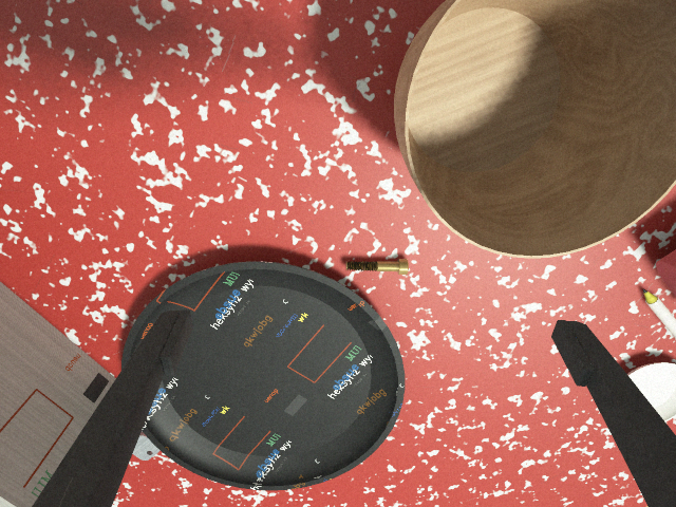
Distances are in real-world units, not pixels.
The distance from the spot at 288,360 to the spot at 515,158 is 18 cm.
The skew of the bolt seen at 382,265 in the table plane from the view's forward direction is 87 degrees.
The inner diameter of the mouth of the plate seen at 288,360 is 17 cm.
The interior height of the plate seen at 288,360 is 1 cm.
